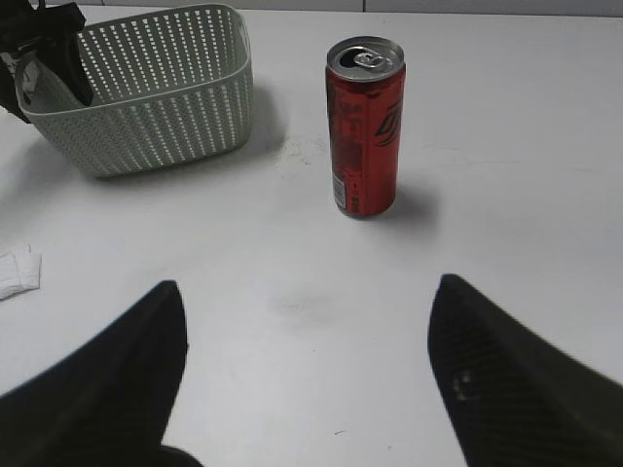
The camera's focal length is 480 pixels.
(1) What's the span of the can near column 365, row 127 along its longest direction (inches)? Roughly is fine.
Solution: close to 6 inches
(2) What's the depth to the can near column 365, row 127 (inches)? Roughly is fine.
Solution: The can near column 365, row 127 sits about 13 inches away.
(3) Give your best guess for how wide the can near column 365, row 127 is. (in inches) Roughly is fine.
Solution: Roughly 2 inches.
